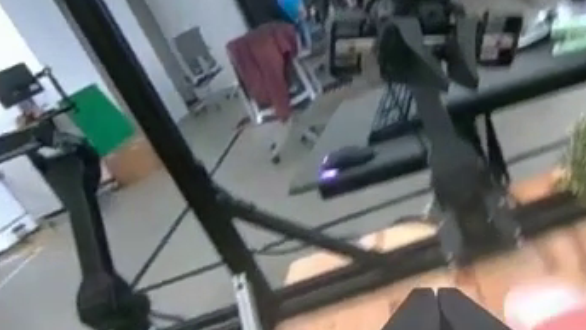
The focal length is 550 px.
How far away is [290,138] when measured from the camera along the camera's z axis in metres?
4.75

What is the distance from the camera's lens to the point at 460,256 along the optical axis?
813 mm

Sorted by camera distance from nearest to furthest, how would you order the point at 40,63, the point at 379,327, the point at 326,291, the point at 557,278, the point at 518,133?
1. the point at 557,278
2. the point at 379,327
3. the point at 326,291
4. the point at 518,133
5. the point at 40,63

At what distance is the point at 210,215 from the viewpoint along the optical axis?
84.8cm

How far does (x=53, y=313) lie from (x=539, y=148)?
328.3cm

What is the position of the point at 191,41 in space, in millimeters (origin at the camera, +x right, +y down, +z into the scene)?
(-1049, -1314, 6354)

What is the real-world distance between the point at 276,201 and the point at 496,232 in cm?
297.7

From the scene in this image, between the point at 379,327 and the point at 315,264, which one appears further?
the point at 315,264

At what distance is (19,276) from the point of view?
502.0 centimetres

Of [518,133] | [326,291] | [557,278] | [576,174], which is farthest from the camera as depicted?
[518,133]

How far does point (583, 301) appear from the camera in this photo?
579 mm

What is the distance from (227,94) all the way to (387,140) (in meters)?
5.38

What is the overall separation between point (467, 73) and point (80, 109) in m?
6.15

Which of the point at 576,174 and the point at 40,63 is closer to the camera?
the point at 576,174

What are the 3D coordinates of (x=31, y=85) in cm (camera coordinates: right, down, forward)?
(-254.2, -76.3, 606.5)

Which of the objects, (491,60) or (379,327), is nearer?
(491,60)

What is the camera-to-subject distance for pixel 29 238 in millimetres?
5938

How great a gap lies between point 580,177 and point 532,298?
153 mm

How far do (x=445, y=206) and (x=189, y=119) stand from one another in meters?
5.94

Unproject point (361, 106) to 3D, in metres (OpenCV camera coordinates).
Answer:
(0.194, -0.161, 1.538)

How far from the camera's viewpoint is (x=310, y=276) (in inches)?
38.69

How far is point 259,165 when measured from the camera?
4.59 metres

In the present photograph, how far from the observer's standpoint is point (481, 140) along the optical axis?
3.860 ft
